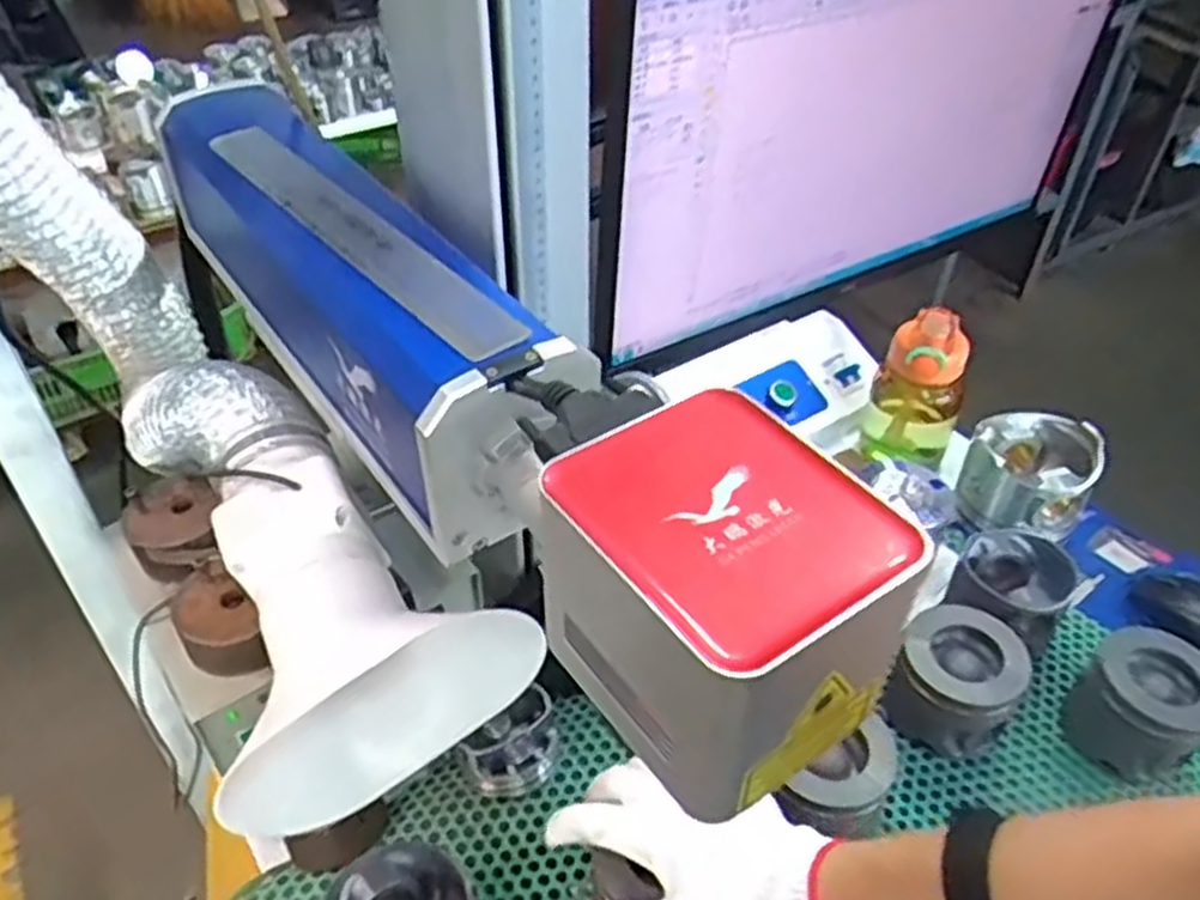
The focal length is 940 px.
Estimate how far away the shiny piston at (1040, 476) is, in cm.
90.4
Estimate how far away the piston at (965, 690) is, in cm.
71.2
